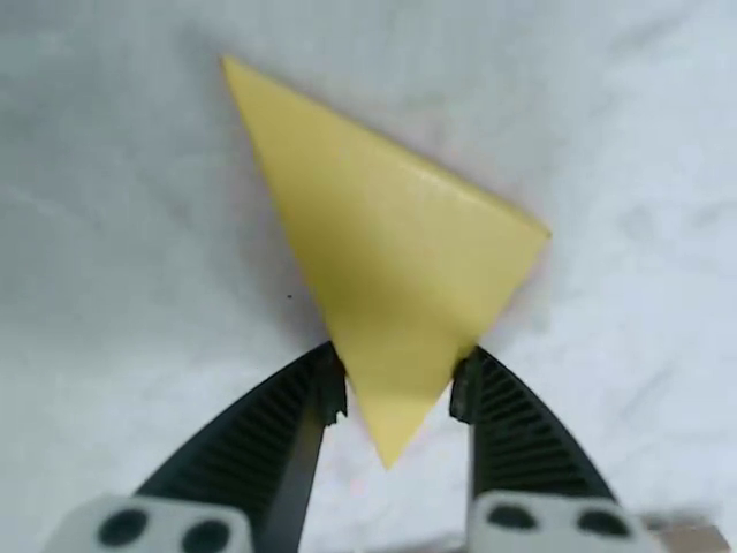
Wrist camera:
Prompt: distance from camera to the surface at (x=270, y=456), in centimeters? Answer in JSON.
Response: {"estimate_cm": 9.0}

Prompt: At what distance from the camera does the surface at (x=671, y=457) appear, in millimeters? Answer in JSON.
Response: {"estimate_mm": 142}

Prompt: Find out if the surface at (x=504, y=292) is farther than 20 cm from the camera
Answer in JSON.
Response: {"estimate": false}

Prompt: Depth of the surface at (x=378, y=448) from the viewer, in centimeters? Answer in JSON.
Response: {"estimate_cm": 13.5}

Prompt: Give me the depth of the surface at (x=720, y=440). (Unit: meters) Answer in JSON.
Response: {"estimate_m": 0.140}

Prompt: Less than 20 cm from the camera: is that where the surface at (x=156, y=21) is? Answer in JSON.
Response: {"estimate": true}

